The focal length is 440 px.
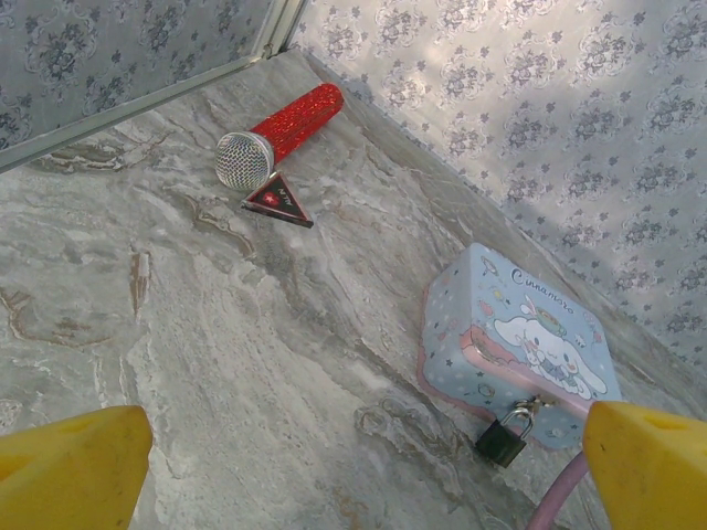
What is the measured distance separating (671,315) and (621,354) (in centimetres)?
17.9

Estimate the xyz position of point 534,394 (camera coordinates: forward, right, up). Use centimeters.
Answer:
(34.7, 14.1, -10.4)

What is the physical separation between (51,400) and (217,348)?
3.81 inches

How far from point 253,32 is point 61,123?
0.317m

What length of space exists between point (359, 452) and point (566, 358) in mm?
201

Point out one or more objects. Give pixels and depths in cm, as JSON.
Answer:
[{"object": "padlock", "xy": [505, 438], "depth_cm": 35.5}]

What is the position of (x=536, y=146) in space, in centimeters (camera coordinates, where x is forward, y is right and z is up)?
(61.8, 25.4, 17.1)

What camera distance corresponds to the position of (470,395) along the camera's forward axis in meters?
0.364

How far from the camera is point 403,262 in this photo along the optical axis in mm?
460

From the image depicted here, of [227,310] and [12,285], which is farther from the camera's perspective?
[227,310]

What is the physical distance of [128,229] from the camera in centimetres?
31.5

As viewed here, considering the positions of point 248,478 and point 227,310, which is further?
point 227,310

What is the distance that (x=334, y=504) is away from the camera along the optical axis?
0.277 metres

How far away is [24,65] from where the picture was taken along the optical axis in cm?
31.8

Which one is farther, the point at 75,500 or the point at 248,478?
the point at 248,478

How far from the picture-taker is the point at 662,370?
63.1 cm

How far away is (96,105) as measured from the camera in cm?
41.6

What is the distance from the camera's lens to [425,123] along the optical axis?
65.2cm
